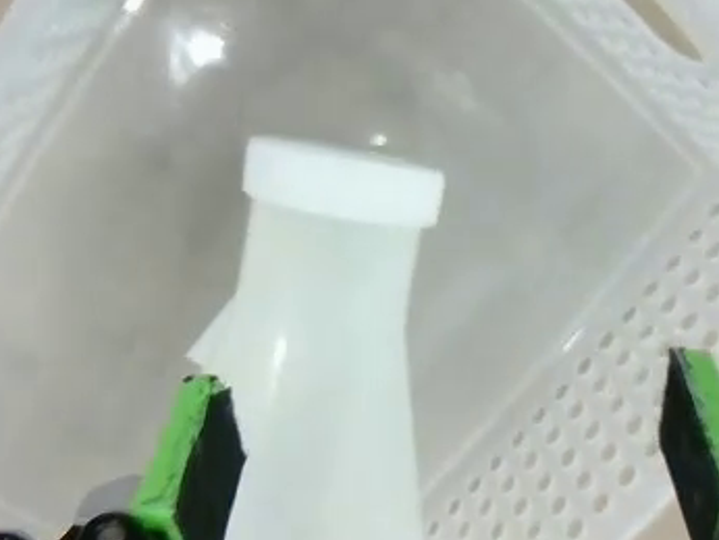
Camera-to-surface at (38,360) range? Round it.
That's 24 cm.
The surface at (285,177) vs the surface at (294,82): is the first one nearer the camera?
yes
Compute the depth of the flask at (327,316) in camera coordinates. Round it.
Depth: 19 cm.
